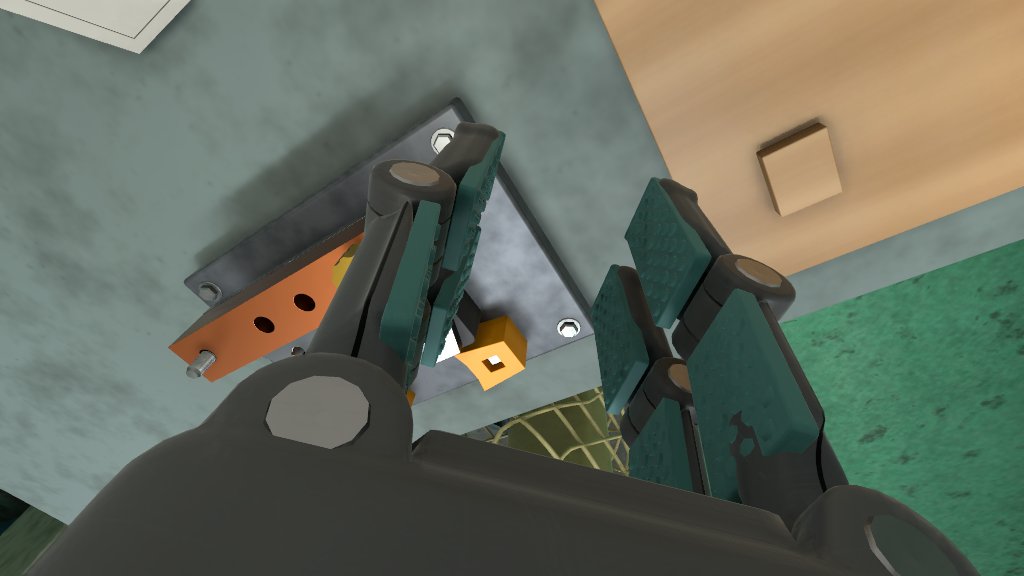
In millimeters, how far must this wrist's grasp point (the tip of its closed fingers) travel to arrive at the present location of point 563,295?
165

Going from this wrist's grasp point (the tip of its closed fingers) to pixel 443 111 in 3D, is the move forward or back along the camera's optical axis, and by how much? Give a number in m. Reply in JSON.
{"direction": "forward", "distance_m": 0.107}

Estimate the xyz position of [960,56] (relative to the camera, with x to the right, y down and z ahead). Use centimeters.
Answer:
(21.2, -11.0, 21.7)

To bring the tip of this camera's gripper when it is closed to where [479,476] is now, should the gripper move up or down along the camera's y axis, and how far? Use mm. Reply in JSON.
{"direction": "down", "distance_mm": 25}

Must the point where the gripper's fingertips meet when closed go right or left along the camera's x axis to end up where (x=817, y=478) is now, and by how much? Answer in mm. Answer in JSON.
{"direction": "right", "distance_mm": 27}

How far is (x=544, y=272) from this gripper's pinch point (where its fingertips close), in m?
0.155

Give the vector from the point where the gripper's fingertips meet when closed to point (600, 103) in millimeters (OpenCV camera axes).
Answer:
(36, -90, 117)

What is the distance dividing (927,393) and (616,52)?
1.785 m

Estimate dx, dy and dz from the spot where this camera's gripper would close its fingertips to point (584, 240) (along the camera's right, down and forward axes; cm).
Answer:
(3.5, -2.2, 16.2)

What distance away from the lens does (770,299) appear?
0.084 metres

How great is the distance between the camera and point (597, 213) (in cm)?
28.0

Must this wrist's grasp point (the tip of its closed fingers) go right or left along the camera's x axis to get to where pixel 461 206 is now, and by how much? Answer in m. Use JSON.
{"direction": "left", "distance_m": 0.021}

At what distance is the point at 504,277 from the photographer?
28.7cm

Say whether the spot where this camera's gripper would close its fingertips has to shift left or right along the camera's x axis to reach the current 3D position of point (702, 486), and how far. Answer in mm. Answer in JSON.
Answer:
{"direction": "right", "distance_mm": 24}

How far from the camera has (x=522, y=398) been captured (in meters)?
0.375

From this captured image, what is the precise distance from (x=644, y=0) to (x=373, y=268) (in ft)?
0.712

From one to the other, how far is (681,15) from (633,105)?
0.045 meters

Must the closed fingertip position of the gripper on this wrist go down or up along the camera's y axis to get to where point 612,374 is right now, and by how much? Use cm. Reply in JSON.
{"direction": "down", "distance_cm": 3.1}

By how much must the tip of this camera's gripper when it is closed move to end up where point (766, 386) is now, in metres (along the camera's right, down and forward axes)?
(0.025, 0.022, -0.064)

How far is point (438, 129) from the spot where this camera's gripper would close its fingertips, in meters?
0.142
